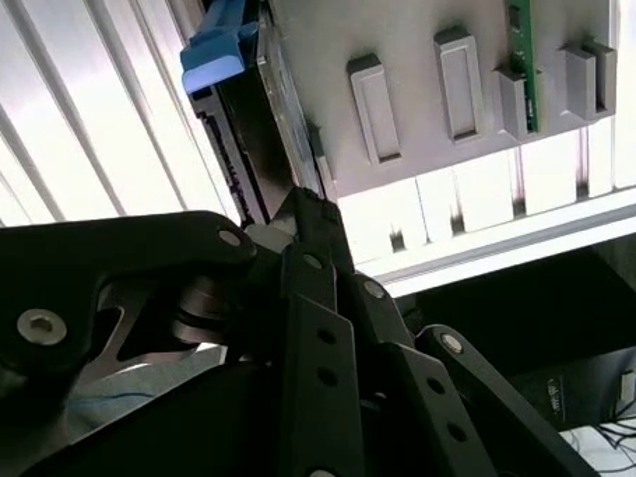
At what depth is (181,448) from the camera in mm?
68

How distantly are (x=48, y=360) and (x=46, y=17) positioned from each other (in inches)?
10.66

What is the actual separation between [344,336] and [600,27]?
0.28 m

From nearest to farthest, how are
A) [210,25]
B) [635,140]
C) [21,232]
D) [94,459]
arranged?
[94,459] → [21,232] → [210,25] → [635,140]

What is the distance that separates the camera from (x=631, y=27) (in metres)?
0.31

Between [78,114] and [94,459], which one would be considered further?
[78,114]

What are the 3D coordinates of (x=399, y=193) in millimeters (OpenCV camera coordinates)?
(50, -28, 352)

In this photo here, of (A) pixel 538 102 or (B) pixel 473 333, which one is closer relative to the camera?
(A) pixel 538 102

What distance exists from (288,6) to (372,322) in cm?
21.9

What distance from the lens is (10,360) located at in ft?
0.21

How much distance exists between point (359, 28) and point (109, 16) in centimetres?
13.0

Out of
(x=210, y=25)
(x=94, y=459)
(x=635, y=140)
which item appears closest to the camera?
(x=94, y=459)

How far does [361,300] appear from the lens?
11.7 centimetres

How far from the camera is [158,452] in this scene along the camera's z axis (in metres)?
0.07

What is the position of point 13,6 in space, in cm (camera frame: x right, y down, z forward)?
(-15.7, -12.0, 27.4)

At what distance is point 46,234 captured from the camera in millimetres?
87

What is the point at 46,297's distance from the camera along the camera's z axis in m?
0.08

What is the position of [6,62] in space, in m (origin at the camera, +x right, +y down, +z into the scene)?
(-0.168, -0.096, 0.287)

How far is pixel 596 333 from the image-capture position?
3.636 ft

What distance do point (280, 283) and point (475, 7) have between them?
0.24 meters

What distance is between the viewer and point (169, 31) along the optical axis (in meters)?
0.29

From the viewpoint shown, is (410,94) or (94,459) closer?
(94,459)

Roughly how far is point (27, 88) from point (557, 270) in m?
1.23
